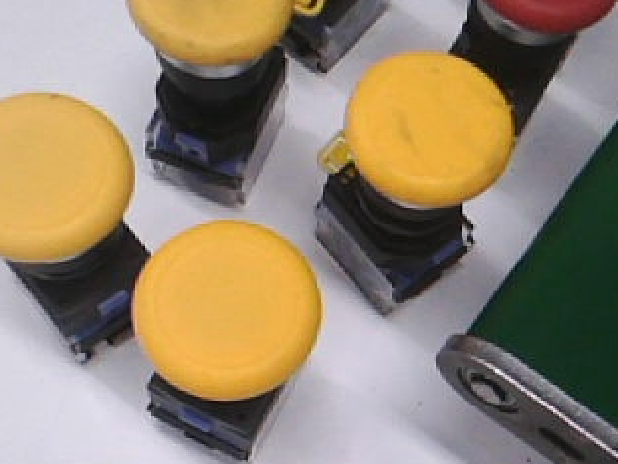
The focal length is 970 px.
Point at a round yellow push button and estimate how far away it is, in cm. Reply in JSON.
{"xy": [36, 177], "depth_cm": 20.3}
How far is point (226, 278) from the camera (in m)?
0.199
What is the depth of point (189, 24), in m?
0.218
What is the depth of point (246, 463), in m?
0.263
